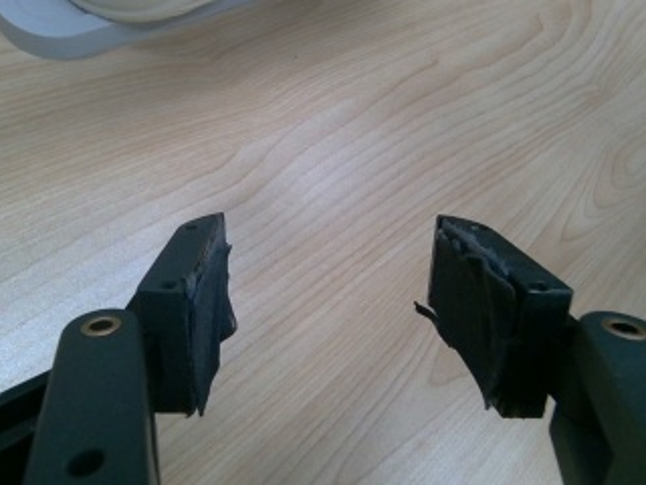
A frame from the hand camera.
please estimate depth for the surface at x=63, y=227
6.0 inches.
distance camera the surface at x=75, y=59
7.0 inches.
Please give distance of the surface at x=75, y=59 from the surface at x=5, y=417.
6.7 inches.
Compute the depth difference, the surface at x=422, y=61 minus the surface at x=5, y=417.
8.3 inches.
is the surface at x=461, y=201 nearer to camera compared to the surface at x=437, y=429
No.
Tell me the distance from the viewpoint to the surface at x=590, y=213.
10.9 inches.
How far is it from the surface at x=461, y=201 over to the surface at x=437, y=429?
4.5 inches.
